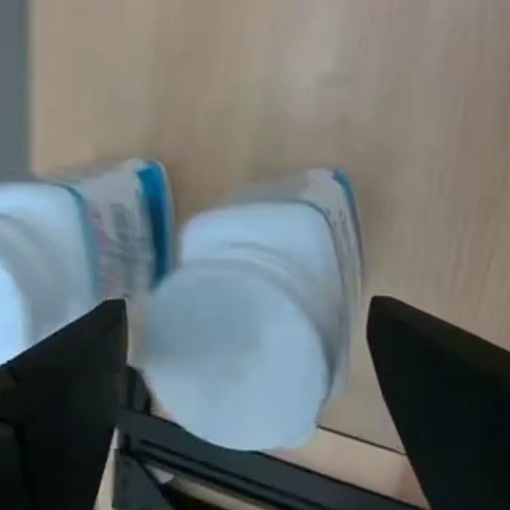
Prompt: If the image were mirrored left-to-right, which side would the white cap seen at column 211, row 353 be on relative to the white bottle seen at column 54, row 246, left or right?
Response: left

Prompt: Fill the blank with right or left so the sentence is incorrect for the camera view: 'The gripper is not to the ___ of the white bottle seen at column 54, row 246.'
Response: right

